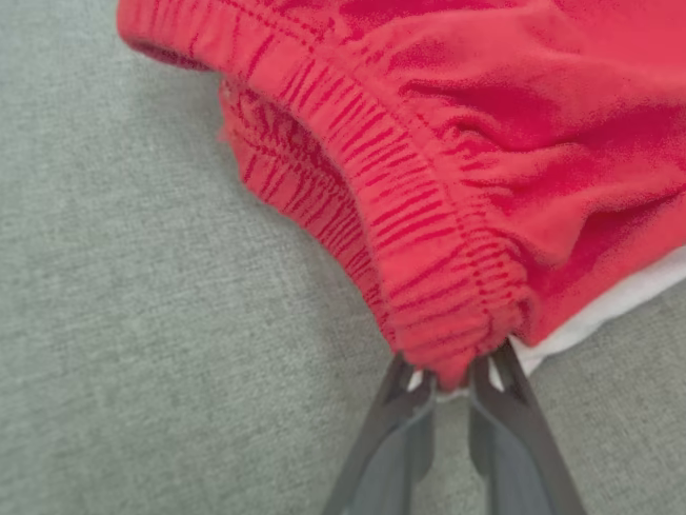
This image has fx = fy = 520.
Query: I want to know how far the garment at (573, 90) is from the point at (149, 266). Give it in mm. A rough figure will do.
Result: ~108 millimeters
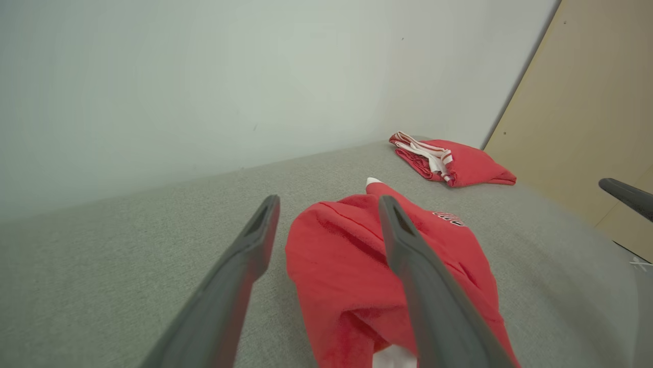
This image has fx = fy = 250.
Query: I want to know how far the point at (556, 308) is from the garment at (346, 265). Give it in mm. A rough figure will do.
Result: ~241 millimeters
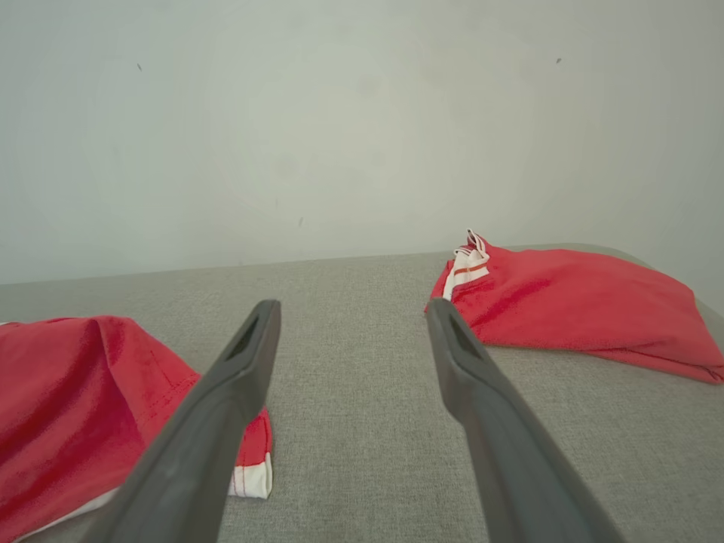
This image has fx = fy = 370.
Query: I want to know how far the point at (402, 116) is from the point at (253, 275). Give it in mm. A rough figure will do.
Result: ~289 millimeters
